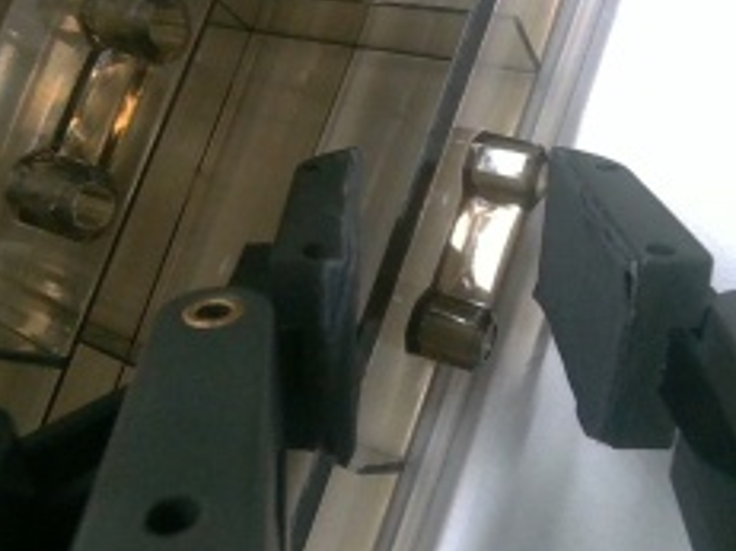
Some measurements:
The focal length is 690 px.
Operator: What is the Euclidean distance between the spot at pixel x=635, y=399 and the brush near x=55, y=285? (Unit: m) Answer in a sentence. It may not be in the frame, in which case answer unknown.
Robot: unknown
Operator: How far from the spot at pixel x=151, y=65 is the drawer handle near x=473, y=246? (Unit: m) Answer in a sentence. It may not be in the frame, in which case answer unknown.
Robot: As the crow flies, the drawer handle near x=473, y=246 to the spot at pixel x=151, y=65 is 0.049 m.
